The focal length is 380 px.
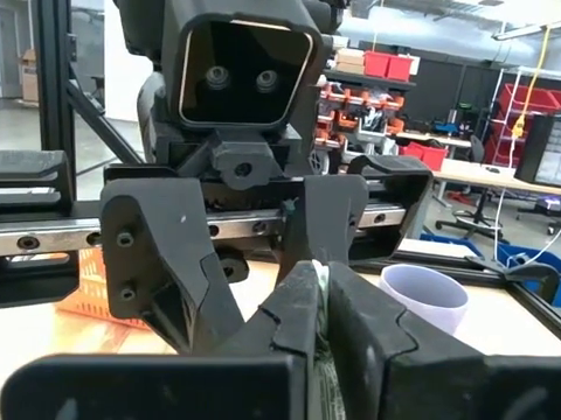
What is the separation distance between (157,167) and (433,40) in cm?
518.0

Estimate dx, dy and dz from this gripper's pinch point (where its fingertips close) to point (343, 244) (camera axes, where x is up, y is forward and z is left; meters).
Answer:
(0.007, 0.027, -0.012)

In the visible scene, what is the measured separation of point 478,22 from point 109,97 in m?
4.502

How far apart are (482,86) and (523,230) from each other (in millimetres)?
1885

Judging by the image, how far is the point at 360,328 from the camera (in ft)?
0.236

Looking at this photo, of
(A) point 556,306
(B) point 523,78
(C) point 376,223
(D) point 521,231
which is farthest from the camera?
(B) point 523,78

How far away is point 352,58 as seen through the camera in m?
2.049

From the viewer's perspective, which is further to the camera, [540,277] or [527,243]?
[527,243]

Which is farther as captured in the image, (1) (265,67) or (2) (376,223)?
(2) (376,223)

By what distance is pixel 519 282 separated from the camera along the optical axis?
605 mm

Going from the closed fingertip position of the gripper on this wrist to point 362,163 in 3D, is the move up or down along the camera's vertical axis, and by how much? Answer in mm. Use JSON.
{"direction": "up", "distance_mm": 39}

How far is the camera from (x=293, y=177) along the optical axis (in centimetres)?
15.8

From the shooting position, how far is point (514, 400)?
3.5cm

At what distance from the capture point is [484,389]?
0.036 meters

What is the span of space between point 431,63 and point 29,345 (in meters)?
4.908

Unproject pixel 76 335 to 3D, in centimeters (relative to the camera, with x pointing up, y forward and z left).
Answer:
(-12.8, 38.3, 20.9)

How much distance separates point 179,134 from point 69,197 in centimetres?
4.5

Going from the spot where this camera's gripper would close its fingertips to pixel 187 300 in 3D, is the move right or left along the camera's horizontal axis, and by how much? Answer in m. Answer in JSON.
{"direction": "left", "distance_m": 0.038}

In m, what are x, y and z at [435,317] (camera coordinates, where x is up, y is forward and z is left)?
(-0.099, 0.343, -0.141)

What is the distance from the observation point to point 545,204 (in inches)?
160.28

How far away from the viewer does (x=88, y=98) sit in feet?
1.755

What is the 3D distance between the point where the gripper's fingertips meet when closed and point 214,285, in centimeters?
3.0

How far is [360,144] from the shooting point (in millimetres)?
2114

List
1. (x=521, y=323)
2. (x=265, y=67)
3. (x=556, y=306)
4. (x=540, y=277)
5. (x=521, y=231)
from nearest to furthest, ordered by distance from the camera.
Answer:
(x=265, y=67), (x=521, y=323), (x=540, y=277), (x=556, y=306), (x=521, y=231)

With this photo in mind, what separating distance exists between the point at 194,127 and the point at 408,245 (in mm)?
656

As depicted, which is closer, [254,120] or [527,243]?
[254,120]

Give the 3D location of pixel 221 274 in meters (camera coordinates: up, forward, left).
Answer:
(-0.019, 0.114, 0.018)
